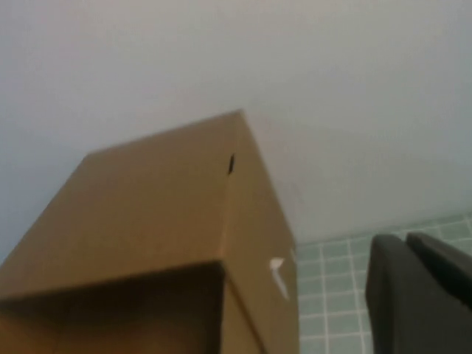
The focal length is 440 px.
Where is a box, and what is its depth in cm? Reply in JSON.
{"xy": [167, 206], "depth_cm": 48.8}
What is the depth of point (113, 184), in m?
0.59
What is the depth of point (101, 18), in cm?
57.3
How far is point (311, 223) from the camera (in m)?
0.78
